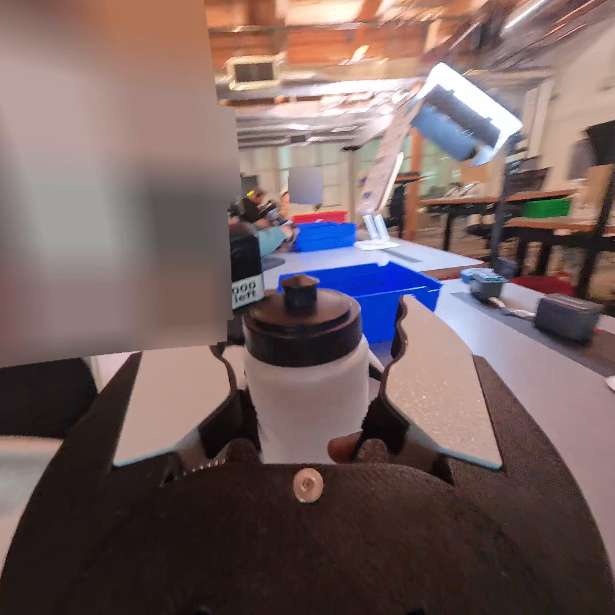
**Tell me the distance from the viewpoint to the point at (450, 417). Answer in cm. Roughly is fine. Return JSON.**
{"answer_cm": 7}

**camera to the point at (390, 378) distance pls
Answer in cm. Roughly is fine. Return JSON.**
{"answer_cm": 8}

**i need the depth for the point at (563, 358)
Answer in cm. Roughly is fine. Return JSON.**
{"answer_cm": 40}

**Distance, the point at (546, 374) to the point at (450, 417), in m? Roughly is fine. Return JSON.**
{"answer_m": 0.43}

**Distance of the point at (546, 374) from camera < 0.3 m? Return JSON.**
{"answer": false}

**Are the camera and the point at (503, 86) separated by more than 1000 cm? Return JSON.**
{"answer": false}

